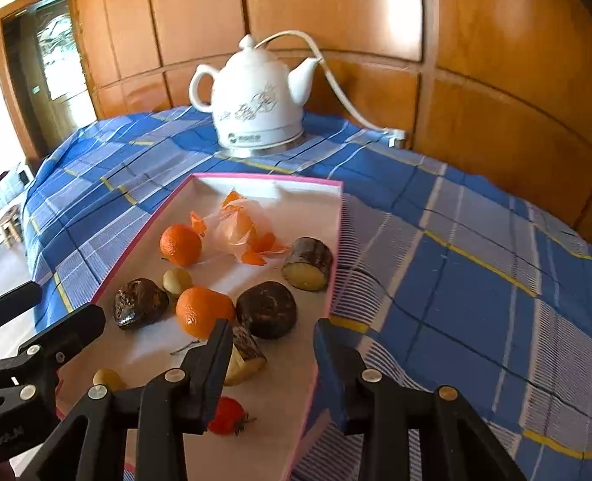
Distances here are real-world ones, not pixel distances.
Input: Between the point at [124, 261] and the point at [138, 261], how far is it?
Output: About 1.9 centimeters
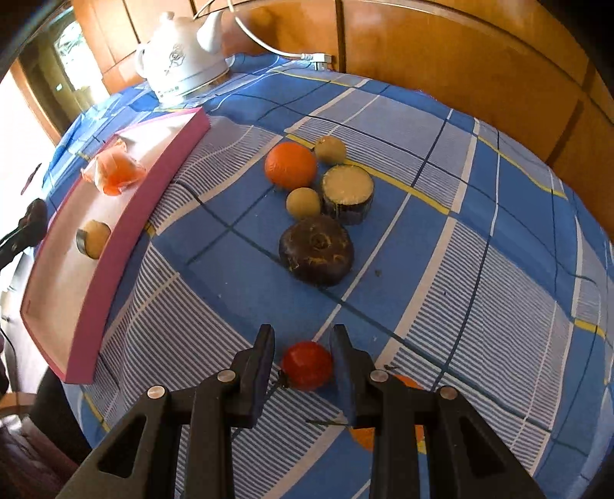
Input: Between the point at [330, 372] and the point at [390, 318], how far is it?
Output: About 5.0 centimeters
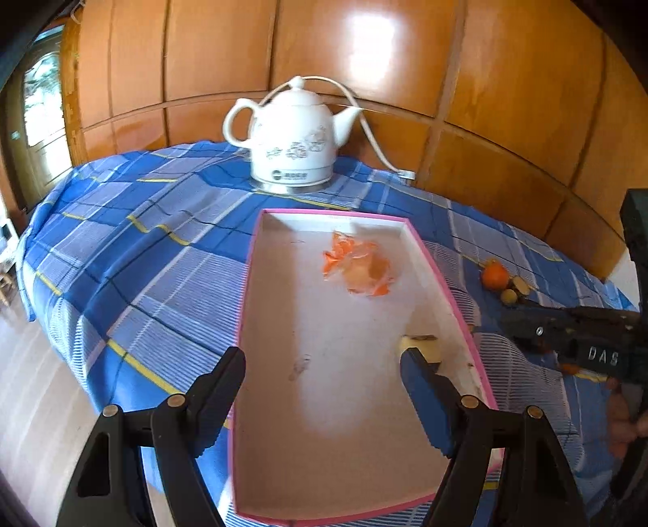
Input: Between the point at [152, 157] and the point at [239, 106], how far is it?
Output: About 40.3 centimeters
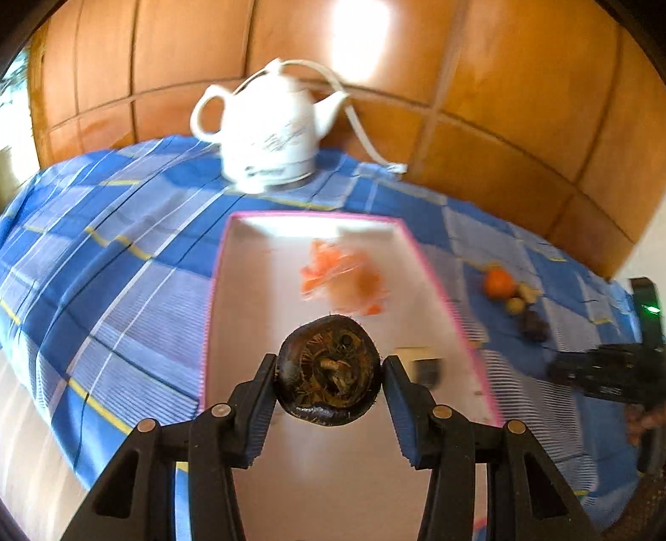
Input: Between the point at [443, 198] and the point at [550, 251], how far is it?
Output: About 28.4 centimeters
